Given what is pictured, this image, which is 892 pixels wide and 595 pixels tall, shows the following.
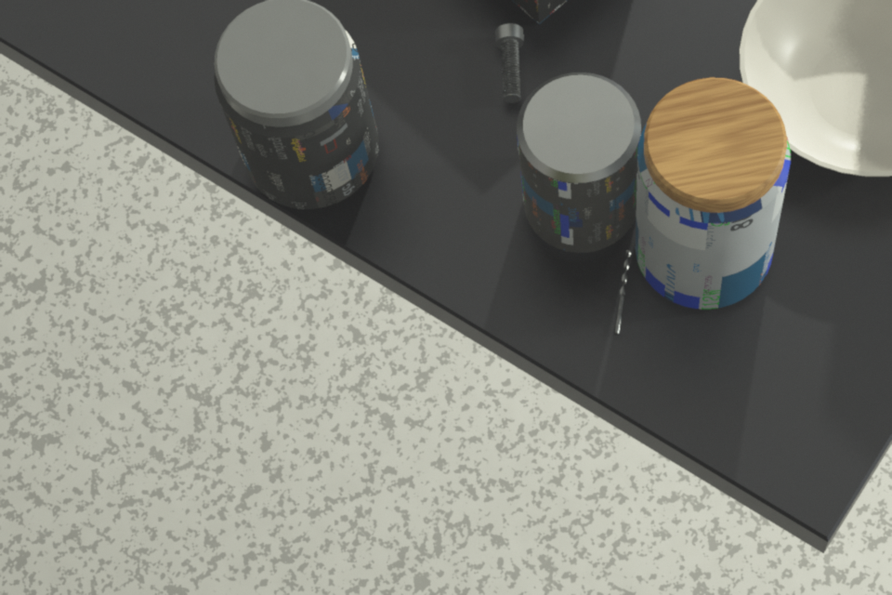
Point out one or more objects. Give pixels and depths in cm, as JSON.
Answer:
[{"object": "jar", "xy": [710, 191], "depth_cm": 105.8}]

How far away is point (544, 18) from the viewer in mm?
1282

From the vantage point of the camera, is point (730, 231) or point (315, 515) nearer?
point (730, 231)

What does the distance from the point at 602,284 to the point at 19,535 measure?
3.136ft

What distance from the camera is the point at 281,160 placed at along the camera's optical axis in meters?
1.18

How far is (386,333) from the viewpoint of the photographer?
2011 mm

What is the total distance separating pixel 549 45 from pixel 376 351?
0.77 meters

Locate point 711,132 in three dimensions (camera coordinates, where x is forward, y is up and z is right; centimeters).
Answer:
(107.2, 9.3, 14.9)

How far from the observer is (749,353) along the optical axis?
1183 mm

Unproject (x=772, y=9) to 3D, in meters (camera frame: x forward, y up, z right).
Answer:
(1.238, 0.187, 0.212)

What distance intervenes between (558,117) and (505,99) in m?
0.13

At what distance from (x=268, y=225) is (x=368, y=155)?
33.72 inches

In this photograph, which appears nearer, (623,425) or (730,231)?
(730,231)

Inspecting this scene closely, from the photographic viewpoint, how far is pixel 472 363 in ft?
6.53

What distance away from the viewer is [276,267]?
205.0 centimetres

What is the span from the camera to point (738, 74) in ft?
4.13

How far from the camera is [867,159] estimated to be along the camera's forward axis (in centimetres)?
121.4

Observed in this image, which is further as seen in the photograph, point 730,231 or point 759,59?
point 759,59
